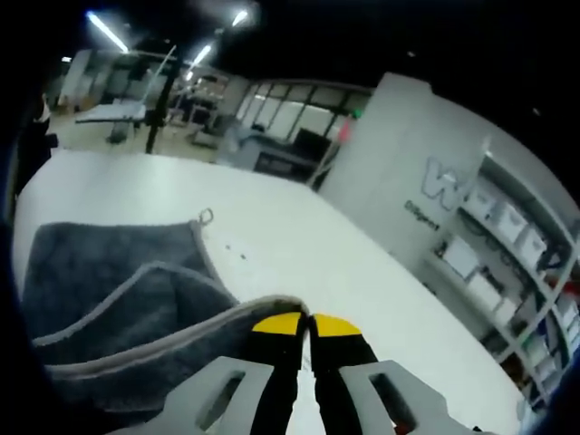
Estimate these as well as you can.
Q: I need the depth offset of pixel (331, 250) relative to pixel (293, 285), please.
1) 0.48 metres
2) 0.30 metres
3) 0.18 metres
4) 0.77 metres
A: 3
Q: Checking: how far is the table at (299, 245) from my camera right now?
1) 0.45 metres
2) 0.70 metres
3) 1.09 metres
4) 1.69 metres
A: 1
Q: How much is the distance from the table at (299, 245) to pixel (347, 149)?
1) 1.34 metres
2) 4.66 metres
3) 2.50 metres
4) 0.72 metres
A: 3
Q: What's the depth of pixel (347, 149) in this frame?
1) 2.57 metres
2) 4.29 metres
A: 1
Q: Camera-to-pixel (454, 256) range?
1) 4.41 metres
2) 2.55 metres
3) 1.48 metres
A: 3
Q: what is the distance from camera to pixel (334, 129) minus the distance to pixel (410, 93)
1) 1.71 metres
2) 0.88 metres
3) 0.45 metres
A: 1
